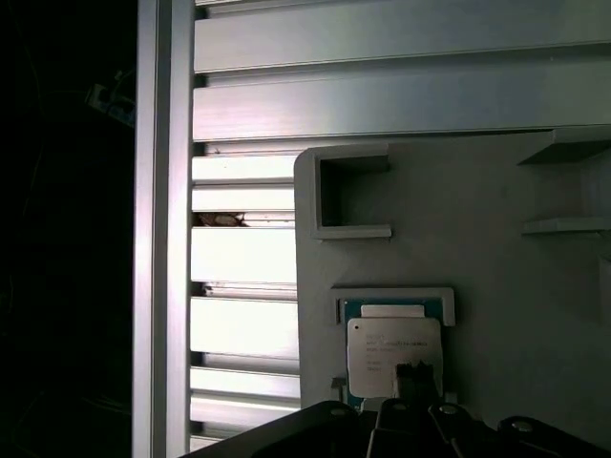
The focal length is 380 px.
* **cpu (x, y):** (393, 348)
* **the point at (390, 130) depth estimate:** 191 mm
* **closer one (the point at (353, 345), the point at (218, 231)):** The point at (353, 345)
